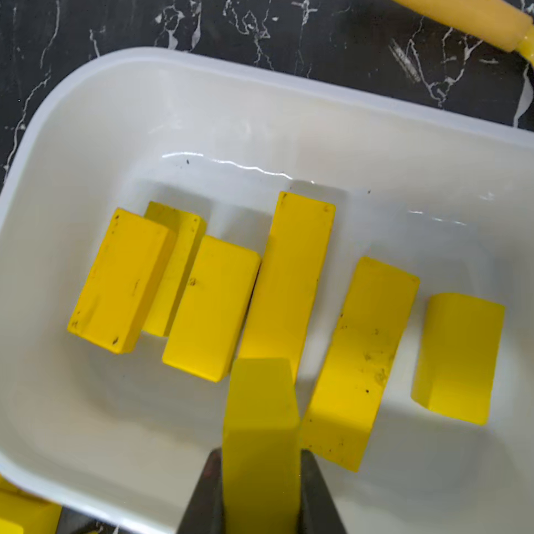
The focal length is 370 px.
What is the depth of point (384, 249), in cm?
19.5
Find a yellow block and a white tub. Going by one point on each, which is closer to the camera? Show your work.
Yellow block: pixel (261, 425), depth ≈ 7.3 cm
White tub: pixel (16, 242), depth ≈ 15.2 cm
Compare the depths: 7.3 < 15.2
Closer: yellow block
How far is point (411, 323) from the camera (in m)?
0.190
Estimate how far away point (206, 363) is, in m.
0.165
